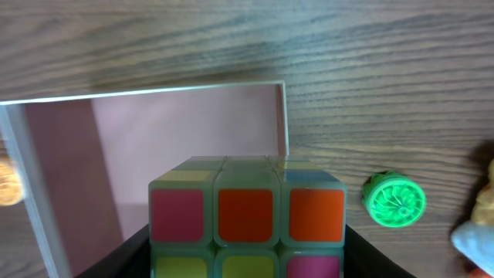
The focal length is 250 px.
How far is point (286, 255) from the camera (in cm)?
6.9
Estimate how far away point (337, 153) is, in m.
0.250
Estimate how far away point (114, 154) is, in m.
0.267
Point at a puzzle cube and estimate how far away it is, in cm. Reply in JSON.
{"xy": [181, 190], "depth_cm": 6.8}
